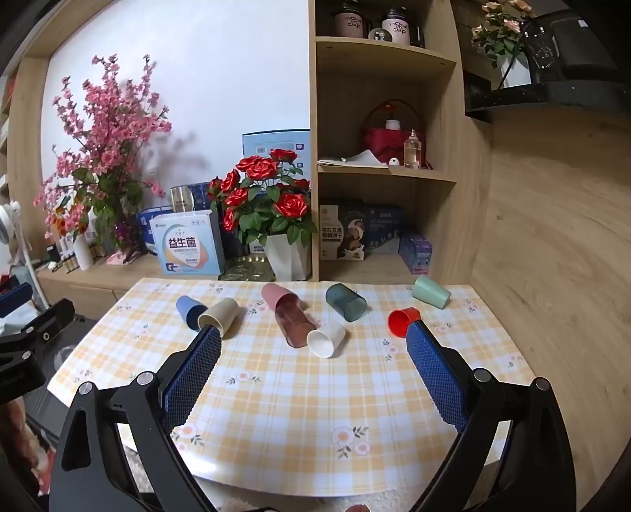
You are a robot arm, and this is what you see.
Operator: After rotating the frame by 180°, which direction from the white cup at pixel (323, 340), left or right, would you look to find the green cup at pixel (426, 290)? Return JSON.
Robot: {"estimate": "left"}
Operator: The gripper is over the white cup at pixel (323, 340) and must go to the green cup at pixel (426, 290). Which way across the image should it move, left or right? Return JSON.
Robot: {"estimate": "right"}
